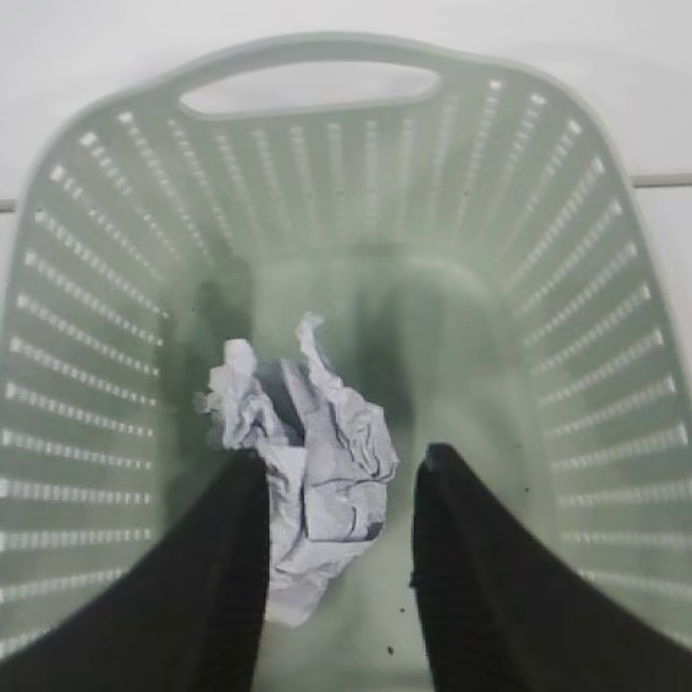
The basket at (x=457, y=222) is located 14 centimeters from the end effector's fingertips.
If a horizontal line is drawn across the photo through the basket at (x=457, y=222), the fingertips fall below it.
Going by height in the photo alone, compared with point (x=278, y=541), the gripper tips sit higher.
